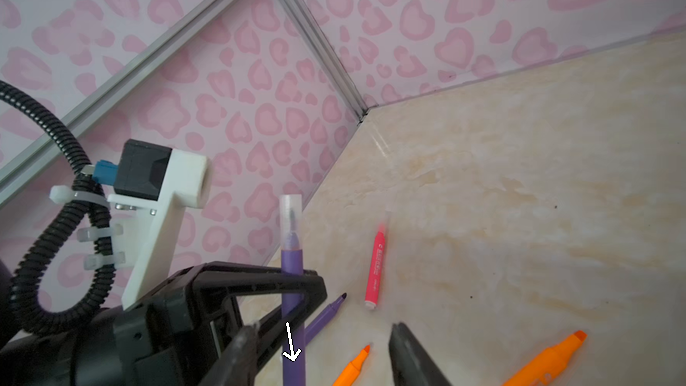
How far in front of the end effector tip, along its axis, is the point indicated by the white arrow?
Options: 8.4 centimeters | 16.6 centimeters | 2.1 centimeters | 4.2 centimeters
4.2 centimeters

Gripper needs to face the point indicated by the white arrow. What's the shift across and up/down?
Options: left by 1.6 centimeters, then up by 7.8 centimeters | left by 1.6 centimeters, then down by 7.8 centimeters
left by 1.6 centimeters, then down by 7.8 centimeters

